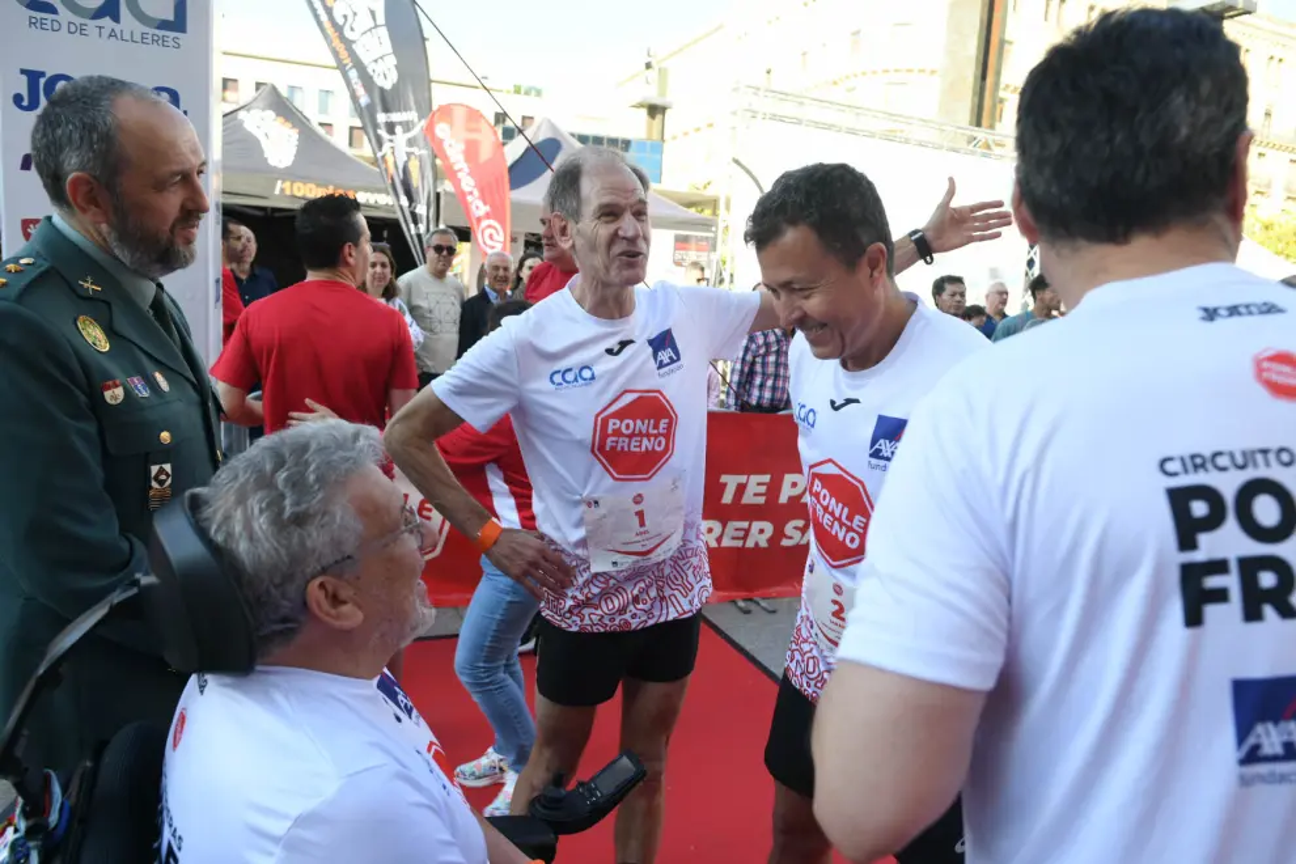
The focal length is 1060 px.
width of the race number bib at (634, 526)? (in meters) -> ~0.196 meters
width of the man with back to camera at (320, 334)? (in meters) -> ~0.447 meters
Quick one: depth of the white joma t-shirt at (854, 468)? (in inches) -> ~68.5 inches
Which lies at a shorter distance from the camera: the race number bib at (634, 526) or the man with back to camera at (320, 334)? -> the race number bib
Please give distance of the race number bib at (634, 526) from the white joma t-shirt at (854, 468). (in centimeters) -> ~45.7 centimeters
